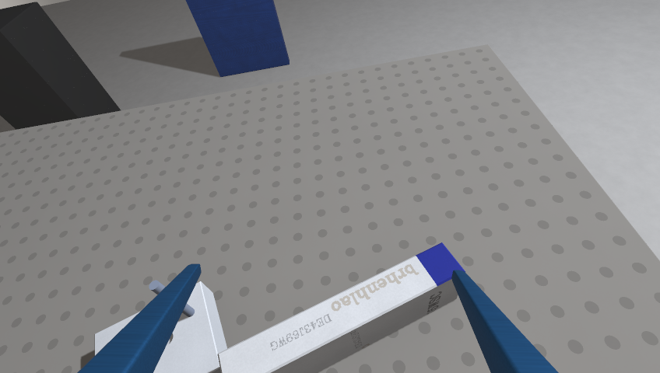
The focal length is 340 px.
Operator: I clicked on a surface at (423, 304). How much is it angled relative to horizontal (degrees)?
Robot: 90
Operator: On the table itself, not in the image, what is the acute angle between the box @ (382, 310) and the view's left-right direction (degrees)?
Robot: 24
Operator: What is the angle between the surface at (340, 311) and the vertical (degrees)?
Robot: 90
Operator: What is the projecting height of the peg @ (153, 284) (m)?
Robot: 0.036
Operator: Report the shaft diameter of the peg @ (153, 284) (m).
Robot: 0.005
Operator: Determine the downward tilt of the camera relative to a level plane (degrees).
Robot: 49
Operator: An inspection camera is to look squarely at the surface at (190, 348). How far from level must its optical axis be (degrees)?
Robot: 90
